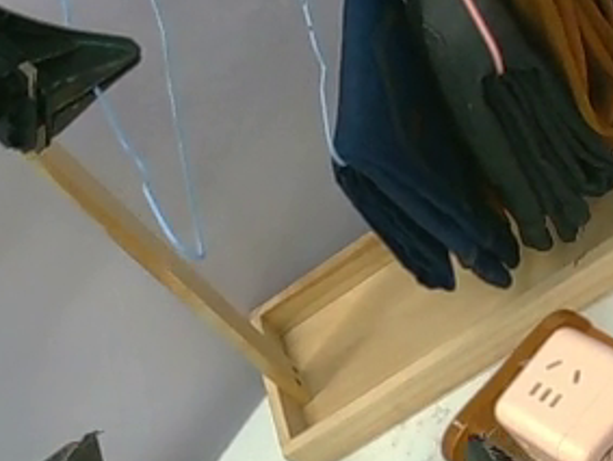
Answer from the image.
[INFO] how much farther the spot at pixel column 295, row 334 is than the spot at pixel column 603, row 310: 23.2 centimeters
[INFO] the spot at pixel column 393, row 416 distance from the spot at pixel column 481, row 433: 42.8 centimeters
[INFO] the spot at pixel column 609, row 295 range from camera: 82.8 centimeters
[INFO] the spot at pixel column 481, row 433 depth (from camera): 44.6 centimeters
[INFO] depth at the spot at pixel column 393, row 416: 86.6 centimeters
